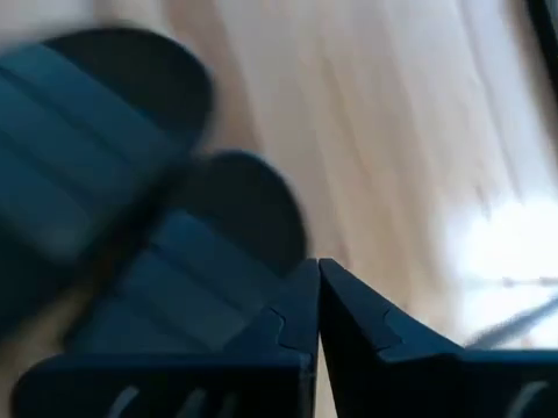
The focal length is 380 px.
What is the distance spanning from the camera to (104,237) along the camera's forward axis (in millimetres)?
174

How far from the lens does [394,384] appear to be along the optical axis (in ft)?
0.169

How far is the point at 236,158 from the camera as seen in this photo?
0.210m

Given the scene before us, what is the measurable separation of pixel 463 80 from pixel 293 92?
17.0 cm

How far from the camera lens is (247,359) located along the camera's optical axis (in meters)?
0.035

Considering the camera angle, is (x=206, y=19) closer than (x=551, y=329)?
Yes

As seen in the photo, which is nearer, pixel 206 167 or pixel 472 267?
pixel 206 167

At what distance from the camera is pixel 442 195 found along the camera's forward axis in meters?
0.302

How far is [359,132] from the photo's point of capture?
11.11 inches

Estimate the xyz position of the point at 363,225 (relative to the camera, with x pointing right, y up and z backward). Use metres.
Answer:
(0.061, -0.012, -0.270)

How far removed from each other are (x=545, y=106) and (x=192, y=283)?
0.387 metres

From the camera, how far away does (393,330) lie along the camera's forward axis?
0.213 feet

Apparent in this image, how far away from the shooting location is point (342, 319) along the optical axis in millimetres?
76

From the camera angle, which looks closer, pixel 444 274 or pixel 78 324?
pixel 78 324

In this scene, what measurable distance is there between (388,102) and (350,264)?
13.3 centimetres

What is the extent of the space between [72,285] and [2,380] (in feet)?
0.172

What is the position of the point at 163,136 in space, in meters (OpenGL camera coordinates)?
(-0.056, 0.035, -0.183)
